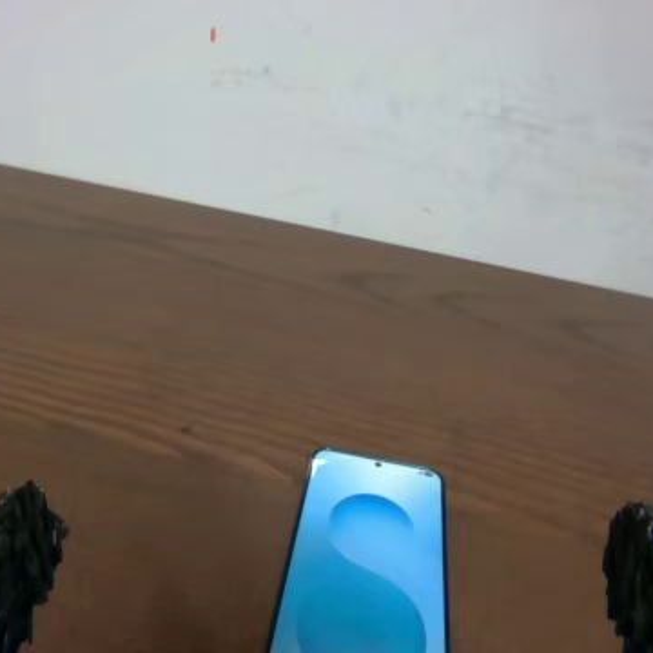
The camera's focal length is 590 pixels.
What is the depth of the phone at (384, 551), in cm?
29.1
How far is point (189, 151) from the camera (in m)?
0.61
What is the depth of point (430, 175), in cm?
59.0
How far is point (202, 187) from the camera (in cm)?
63.1
